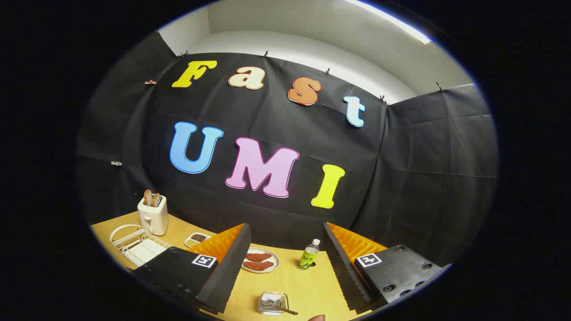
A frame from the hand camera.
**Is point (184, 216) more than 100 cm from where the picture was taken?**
No.

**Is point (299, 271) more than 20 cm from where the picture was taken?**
Yes.

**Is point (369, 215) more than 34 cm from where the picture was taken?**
Yes.

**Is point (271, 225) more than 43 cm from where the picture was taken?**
Yes.

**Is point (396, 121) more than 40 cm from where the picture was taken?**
Yes.

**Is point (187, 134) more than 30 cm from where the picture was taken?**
Yes.

